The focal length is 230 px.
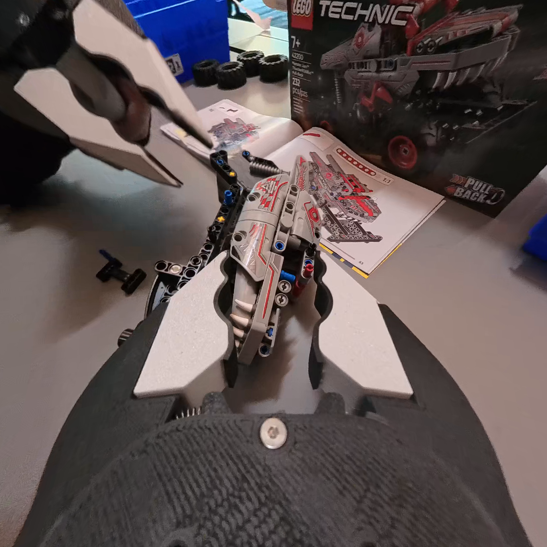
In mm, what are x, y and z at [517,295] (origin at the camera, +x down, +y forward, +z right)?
(16, 168, 179)

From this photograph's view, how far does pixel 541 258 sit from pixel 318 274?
192 millimetres

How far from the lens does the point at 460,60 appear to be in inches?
6.40

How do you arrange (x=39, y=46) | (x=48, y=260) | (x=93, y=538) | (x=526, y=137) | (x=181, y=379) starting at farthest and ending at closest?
(x=48, y=260), (x=526, y=137), (x=39, y=46), (x=181, y=379), (x=93, y=538)

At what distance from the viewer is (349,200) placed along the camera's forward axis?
23.9 cm

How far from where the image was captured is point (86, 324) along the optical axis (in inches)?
7.53

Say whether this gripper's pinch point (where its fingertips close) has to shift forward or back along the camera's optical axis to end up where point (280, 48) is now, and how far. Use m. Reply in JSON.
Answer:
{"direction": "forward", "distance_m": 0.366}

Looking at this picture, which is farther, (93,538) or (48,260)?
(48,260)

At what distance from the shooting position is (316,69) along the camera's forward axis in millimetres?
244

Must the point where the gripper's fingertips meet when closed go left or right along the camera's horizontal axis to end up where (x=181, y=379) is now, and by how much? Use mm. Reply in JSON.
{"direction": "left", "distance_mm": 26}

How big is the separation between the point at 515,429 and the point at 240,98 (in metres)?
0.515

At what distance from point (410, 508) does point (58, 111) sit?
0.729ft

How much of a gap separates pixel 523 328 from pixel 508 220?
10.4 cm

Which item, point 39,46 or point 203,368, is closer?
point 203,368

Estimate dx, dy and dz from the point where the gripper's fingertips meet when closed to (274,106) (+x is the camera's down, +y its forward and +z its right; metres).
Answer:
(-0.256, 0.218, 0.002)

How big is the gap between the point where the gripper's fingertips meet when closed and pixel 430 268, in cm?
13.3

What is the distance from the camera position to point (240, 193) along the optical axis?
165 millimetres

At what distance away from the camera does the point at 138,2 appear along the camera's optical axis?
0.483 m

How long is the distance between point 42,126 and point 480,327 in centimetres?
30.5

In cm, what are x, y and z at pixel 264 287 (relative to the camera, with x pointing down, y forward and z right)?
(0.7, 12.1, -0.5)

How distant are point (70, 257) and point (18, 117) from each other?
139mm

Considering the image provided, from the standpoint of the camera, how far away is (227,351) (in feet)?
0.237

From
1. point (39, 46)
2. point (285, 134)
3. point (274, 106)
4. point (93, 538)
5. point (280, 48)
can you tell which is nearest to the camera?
point (93, 538)

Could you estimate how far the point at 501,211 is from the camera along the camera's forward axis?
21.1 cm

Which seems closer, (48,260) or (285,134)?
(48,260)

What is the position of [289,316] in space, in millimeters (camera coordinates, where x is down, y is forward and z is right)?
(33, 178, 12)

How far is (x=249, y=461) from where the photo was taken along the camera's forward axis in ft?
0.149
